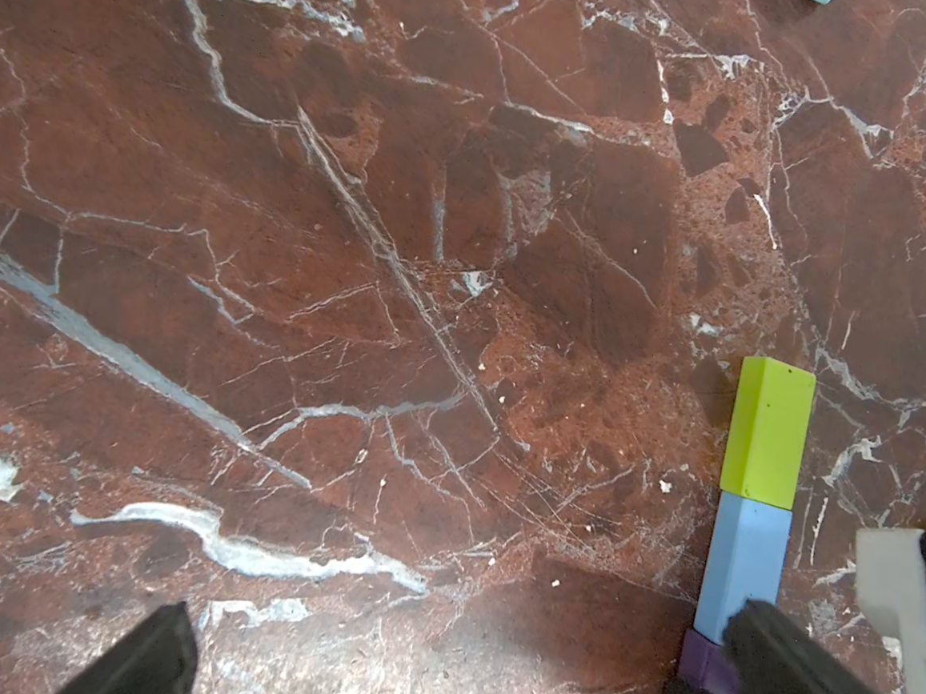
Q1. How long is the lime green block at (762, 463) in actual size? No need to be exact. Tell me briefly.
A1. around 59 mm

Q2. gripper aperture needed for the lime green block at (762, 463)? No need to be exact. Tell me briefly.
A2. Somewhere near 34 mm.

